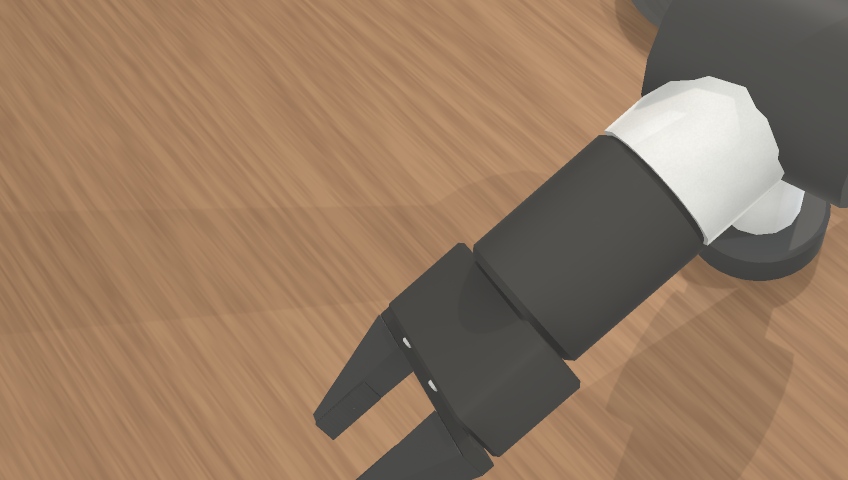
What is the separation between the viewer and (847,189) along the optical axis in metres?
0.424

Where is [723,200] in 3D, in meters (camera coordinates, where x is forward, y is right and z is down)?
(0.424, 0.113, -0.015)

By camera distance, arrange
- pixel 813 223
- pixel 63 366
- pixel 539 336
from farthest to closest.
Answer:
pixel 63 366 → pixel 813 223 → pixel 539 336

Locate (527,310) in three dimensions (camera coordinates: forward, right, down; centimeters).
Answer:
(42.2, 3.9, 2.7)

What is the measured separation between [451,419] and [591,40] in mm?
643

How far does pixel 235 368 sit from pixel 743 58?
0.559 metres

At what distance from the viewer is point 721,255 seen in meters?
0.835

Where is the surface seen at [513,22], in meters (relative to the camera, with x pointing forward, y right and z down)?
(1.025, 0.082, -0.199)

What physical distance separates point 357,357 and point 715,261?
440mm

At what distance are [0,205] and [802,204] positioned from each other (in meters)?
0.682

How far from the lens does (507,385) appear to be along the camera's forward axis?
409 mm

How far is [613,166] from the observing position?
1.396 feet

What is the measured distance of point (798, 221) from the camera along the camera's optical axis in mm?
832

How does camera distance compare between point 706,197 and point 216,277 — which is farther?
point 216,277

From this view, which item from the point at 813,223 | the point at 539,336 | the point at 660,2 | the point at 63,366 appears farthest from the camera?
the point at 660,2

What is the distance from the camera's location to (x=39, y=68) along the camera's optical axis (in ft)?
3.565

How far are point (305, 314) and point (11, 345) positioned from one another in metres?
0.248

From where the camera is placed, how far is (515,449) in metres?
0.808

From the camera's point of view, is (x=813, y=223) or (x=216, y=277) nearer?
(x=813, y=223)

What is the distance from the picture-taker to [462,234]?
0.912 m

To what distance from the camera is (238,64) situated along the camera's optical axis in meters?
1.050

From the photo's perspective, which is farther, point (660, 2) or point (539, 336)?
point (660, 2)

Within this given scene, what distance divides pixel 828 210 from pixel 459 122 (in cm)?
31.4
